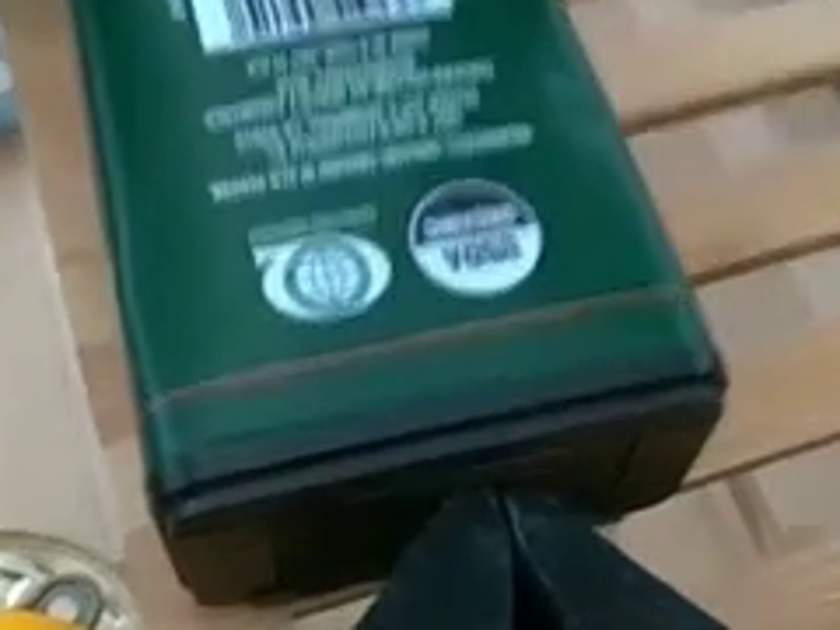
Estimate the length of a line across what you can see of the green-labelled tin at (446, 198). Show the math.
Physical size ≈ 5.5 cm
Edge pixels: (113, 253), (635, 168)
Size in pixels = √((635 − 113)² + (253 − 168)²) = 529 px
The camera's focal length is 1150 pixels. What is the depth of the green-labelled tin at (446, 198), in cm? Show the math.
Depth = focal length × physical size ÷ size in pixels = 1150 × 5.5 ÷ 529 = 12.0 cm
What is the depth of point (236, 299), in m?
0.113
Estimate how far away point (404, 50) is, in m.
0.126
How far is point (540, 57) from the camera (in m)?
0.128
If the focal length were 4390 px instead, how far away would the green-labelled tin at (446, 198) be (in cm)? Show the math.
Depth = focal length × physical size ÷ size in pixels = 4390 × 5.5 ÷ 529 = 45.6 cm
